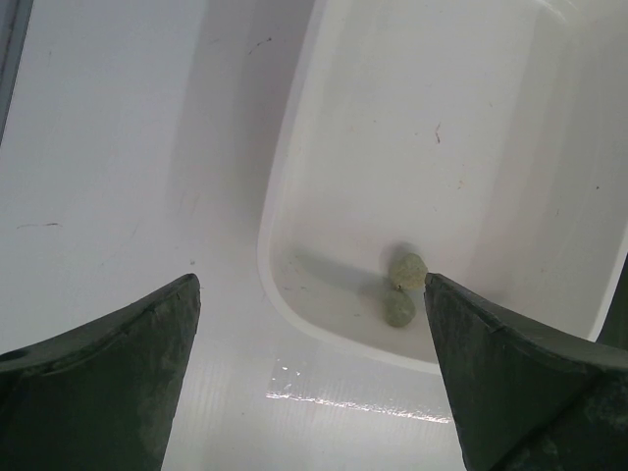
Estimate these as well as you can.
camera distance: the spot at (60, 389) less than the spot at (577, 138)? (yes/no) Yes.
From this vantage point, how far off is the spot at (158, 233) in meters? Roughly 0.310 m from the viewpoint.
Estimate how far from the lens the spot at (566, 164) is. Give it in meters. Around 0.348 m.
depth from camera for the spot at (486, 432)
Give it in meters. 0.097 m from the camera.
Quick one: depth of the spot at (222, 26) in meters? The depth is 0.310 m.
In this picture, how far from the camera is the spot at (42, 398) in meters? Maybe 0.064 m.
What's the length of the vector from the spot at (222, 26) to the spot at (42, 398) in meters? Around 0.319 m.
